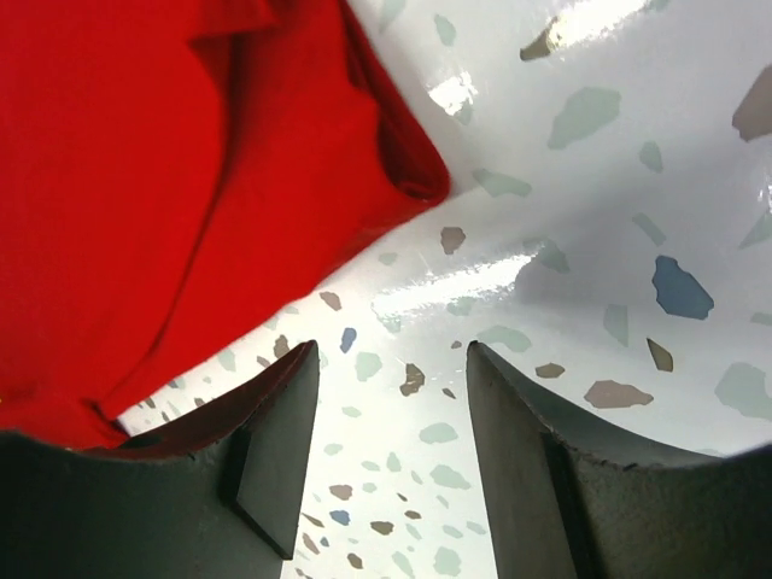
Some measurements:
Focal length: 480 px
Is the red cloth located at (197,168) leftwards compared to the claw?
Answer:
yes
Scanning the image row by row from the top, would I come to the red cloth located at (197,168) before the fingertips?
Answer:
yes
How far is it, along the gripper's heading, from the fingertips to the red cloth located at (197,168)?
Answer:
3.6 in
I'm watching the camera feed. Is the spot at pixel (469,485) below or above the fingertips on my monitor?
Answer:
below
